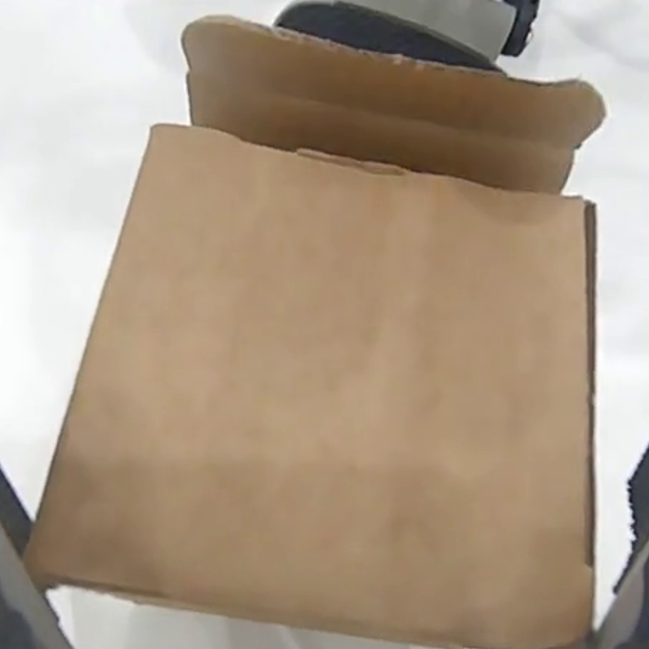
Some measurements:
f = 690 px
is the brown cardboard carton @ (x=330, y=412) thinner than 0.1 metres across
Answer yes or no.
yes

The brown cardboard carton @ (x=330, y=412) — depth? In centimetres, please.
10.8

